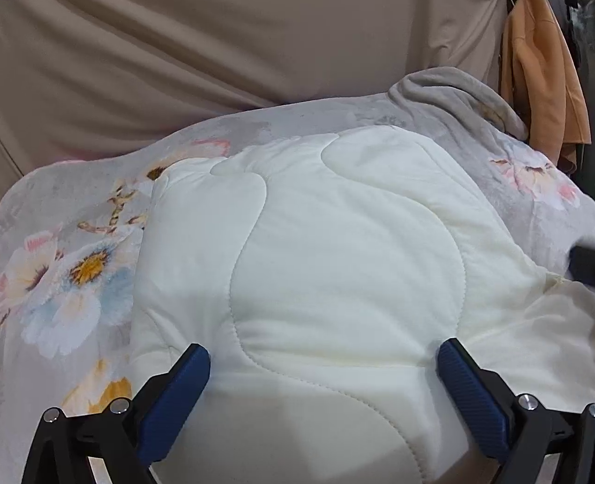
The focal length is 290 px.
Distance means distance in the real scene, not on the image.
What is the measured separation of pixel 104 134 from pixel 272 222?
56.7 cm

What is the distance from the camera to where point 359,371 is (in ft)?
0.307

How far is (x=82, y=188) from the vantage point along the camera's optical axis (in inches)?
17.60

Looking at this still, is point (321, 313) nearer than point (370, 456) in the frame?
No

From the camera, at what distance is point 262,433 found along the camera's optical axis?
83mm

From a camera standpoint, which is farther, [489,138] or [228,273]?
[489,138]

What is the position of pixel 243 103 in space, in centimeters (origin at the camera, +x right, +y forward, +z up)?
(-11.8, 55.5, 29.4)

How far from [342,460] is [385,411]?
0.022 m

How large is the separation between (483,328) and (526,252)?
0.237 meters

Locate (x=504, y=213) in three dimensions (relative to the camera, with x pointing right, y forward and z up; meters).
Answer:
(0.275, 0.313, 0.043)

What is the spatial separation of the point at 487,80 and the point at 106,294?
2.923ft

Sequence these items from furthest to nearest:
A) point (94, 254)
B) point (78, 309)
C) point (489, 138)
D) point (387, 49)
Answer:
point (387, 49), point (489, 138), point (94, 254), point (78, 309)

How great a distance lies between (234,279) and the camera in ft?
0.409

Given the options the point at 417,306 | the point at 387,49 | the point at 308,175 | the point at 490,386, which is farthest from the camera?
the point at 387,49

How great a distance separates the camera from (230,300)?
120 mm

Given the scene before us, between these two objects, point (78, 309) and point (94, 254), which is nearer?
point (78, 309)

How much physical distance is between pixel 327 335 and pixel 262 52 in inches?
22.29

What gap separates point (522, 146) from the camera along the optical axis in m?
0.468

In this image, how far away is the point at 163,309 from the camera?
5.18 inches

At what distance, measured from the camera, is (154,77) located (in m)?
0.436

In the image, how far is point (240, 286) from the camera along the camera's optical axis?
0.122 metres

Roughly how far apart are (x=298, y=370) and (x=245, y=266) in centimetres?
5.2

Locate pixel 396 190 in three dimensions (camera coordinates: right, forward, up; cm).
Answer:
(4.8, 13.4, 2.6)
